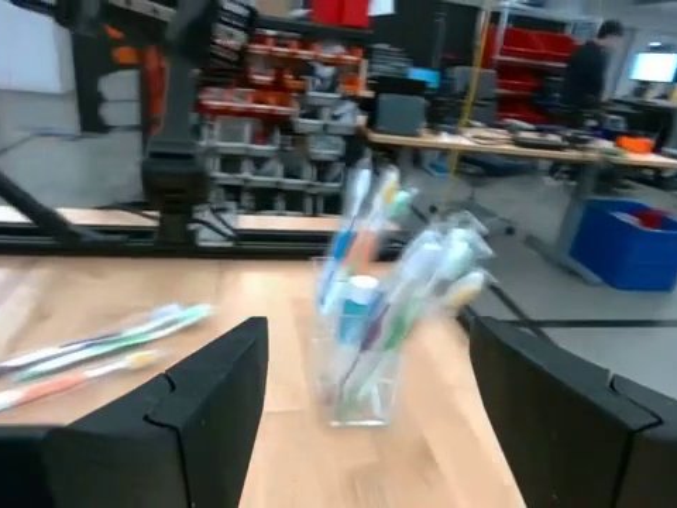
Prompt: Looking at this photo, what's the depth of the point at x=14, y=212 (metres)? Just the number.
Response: 0.693

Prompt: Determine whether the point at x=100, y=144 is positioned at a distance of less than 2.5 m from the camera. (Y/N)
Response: N.

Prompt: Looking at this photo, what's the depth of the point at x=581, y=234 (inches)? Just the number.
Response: 115.5

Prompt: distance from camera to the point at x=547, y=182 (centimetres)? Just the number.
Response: 421.3

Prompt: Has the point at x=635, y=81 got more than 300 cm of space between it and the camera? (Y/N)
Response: Y.

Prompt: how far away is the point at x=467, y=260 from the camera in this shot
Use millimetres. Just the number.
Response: 330

